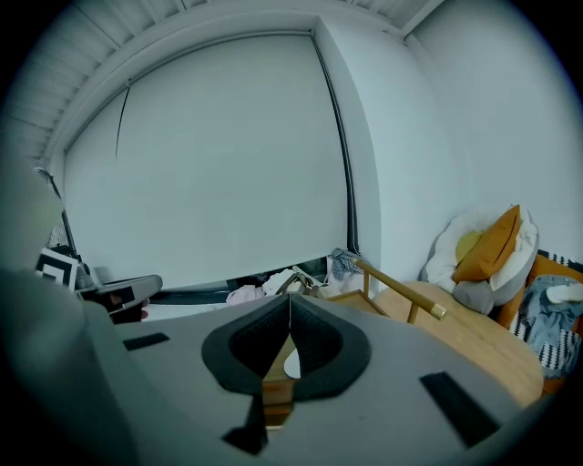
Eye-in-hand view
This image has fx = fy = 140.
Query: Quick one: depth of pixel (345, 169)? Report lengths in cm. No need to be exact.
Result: That's 83 centimetres.
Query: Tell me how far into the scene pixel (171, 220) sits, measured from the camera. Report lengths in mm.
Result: Somewhere near 684 millimetres.
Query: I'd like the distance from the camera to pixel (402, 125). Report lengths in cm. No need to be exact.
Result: 56 centimetres from the camera.
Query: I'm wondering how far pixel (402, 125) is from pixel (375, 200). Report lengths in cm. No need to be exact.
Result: Close to 51 centimetres.
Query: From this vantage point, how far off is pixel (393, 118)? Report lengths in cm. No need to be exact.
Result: It's roughly 55 centimetres from the lens.
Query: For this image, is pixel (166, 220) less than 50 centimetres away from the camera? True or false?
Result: False.
